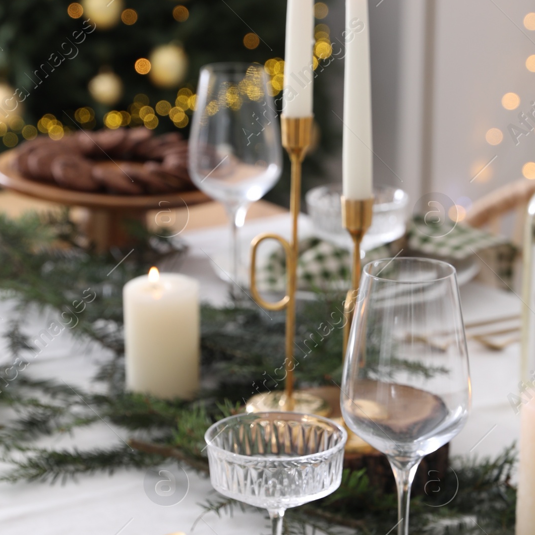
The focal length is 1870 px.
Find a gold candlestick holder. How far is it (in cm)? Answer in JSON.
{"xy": [287, 301], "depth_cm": 155.0}
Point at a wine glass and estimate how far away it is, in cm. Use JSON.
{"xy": [406, 369], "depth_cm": 131.9}
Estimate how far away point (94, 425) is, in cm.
170.9
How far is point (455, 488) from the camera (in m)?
1.555
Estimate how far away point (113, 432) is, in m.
1.691
